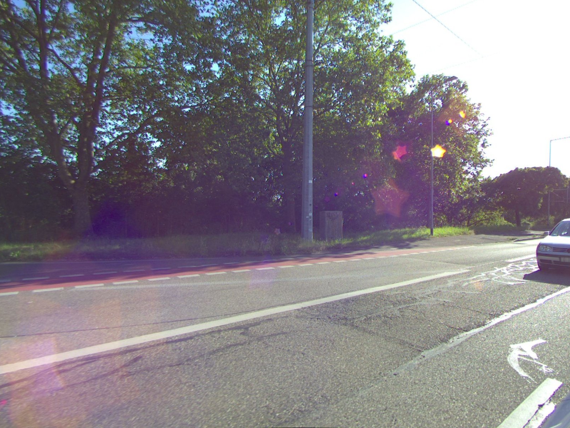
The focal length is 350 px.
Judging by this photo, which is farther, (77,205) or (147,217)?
(147,217)

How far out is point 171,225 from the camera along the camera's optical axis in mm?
20048

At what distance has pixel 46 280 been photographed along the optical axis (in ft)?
26.9

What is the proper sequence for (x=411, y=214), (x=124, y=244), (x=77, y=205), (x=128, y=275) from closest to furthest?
(x=128, y=275), (x=124, y=244), (x=77, y=205), (x=411, y=214)

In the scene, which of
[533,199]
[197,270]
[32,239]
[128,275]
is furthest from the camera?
[533,199]

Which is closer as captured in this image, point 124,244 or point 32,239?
point 124,244

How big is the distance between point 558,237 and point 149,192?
18371mm

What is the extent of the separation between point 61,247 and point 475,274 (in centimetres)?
1333

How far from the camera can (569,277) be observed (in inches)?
309

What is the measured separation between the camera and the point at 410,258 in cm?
1166

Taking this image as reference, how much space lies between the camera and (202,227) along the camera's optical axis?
21.7m

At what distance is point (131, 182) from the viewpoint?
62.2ft

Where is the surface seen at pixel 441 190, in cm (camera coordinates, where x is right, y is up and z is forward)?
(1092, 153, 2419)

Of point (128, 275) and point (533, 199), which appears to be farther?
point (533, 199)

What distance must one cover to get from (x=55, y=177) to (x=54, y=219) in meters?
2.62

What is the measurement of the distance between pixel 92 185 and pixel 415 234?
17.3 meters

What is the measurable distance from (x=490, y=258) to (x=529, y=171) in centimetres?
2503

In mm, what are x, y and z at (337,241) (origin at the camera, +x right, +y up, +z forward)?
(2370, -1213, 15917)

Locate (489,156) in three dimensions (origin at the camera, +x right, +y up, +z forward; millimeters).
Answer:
(14083, 3801, 23638)

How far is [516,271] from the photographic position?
28.4 feet

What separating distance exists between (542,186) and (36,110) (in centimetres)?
3702

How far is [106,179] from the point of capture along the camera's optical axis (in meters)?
21.3

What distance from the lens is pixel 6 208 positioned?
1718 centimetres
